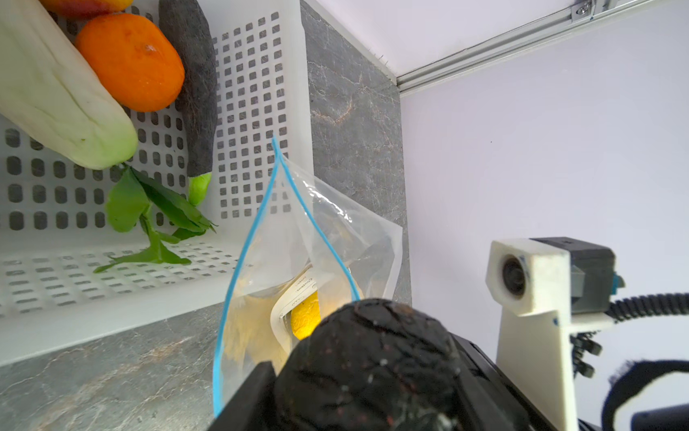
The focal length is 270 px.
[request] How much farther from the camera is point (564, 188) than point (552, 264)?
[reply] Approximately 414mm
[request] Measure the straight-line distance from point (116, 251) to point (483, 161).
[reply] Approximately 649mm
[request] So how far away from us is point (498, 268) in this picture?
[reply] Approximately 145mm
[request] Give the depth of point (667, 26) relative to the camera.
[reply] Approximately 453mm
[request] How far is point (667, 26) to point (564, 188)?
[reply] Approximately 284mm
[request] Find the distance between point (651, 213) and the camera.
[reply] Approximately 464mm
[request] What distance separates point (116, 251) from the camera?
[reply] Approximately 195mm
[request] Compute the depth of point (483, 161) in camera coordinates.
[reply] Approximately 614mm
